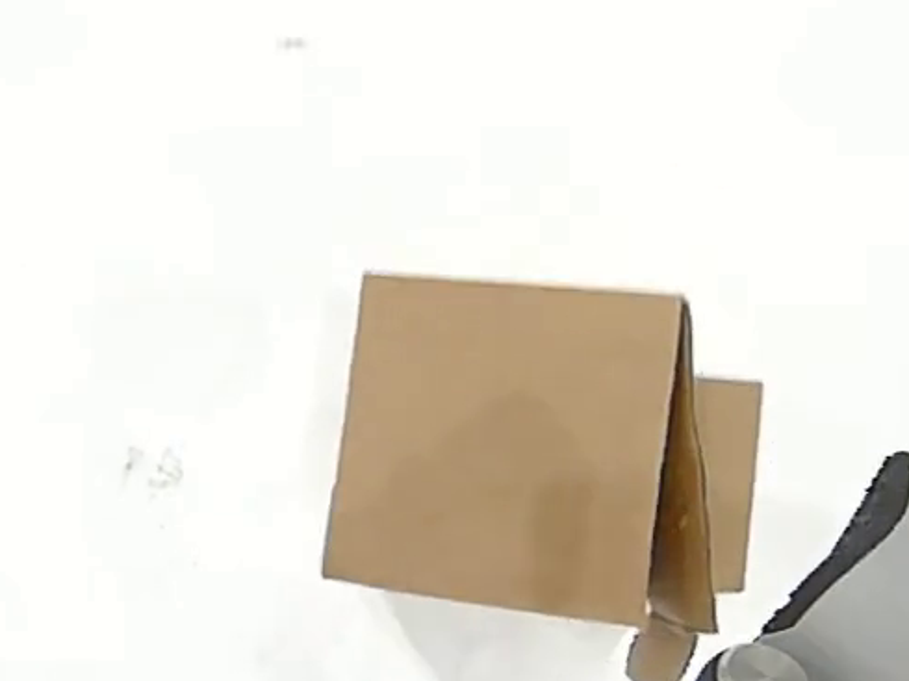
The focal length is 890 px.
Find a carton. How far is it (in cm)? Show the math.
Location: (507, 440)
Opposite edges: (527, 611), (573, 285)
Size in pixels = sqrt((573 - 527)**2 + (611 - 285)**2) = 329 px
Physical size ~ 7.9 cm
Distance = focal length * physical size / size in pixels = 890 * 7.9 / 329 = 21.4 cm
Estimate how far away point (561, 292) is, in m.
0.215
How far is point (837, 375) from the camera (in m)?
0.280
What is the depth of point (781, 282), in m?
0.287
